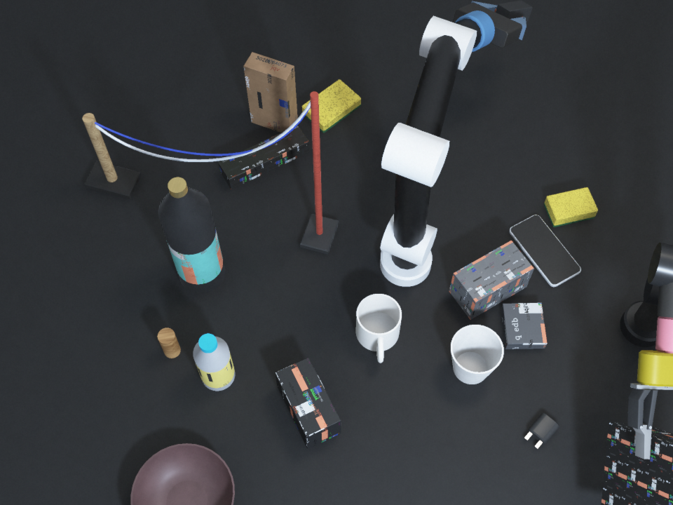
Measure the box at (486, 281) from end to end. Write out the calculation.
Actual size ≈ 14.8 cm
Opposite edges: (456, 300), (526, 258)
Size in pixels = sqrt((526 - 456)^2 + (300 - 258)^2) = 82 px
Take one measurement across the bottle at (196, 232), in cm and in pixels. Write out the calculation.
Actual size ≈ 8.4 cm
Opposite edges: (168, 242), (214, 227)
Size in pixels = sqrt((214 - 168)^2 + (242 - 227)^2) = 48 px
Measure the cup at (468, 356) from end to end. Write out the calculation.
Actual size ≈ 10.0 cm
Opposite edges: (454, 372), (494, 331)
Size in pixels = sqrt((494 - 454)^2 + (372 - 331)^2) = 57 px
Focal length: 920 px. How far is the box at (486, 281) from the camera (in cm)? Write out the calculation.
Distance from the camera = focal length * actual size / size in pixels = 920 * 14.8 / 82 = 166.0 cm
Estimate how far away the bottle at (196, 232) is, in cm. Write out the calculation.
Distance from the camera = focal length * actual size / size in pixels = 920 * 8.4 / 48 = 161.0 cm
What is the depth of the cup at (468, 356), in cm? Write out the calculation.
Distance from the camera = focal length * actual size / size in pixels = 920 * 10.0 / 57 = 161.4 cm
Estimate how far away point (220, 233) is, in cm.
179.6
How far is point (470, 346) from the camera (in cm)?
165.7
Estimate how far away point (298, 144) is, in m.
1.849
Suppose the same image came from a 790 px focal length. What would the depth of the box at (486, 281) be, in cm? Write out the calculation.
Distance from the camera = focal length * actual size / size in pixels = 790 * 14.8 / 82 = 142.6 cm
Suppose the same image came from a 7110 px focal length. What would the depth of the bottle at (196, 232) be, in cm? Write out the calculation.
Distance from the camera = focal length * actual size / size in pixels = 7110 * 8.4 / 48 = 1244.2 cm
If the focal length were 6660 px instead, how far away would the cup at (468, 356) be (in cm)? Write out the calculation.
Distance from the camera = focal length * actual size / size in pixels = 6660 * 10.0 / 57 = 1168.4 cm
